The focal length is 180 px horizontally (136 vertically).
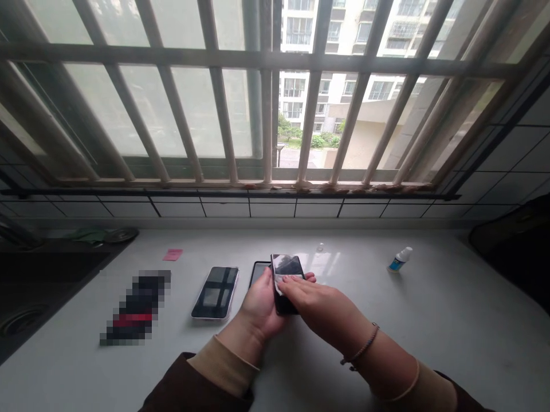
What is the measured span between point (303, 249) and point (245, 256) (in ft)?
0.574

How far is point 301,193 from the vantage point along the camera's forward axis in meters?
0.566

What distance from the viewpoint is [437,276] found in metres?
0.461

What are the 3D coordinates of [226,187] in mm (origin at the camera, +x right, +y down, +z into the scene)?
(-146, -76, 559)

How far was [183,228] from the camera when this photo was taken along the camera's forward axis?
0.657 m

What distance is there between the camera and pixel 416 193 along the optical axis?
57.1cm

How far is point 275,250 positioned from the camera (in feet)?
1.815

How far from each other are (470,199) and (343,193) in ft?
1.385

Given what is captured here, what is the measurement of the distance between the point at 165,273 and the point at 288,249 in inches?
12.89

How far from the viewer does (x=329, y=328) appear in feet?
0.840

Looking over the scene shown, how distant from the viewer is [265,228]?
25.11 inches

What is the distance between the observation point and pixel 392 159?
30.23 inches

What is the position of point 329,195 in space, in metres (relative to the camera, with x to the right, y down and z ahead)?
(0.172, -0.045, 0.578)

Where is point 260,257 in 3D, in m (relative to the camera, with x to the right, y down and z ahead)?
(-0.042, 0.196, 0.519)

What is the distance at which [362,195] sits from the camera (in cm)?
57.5
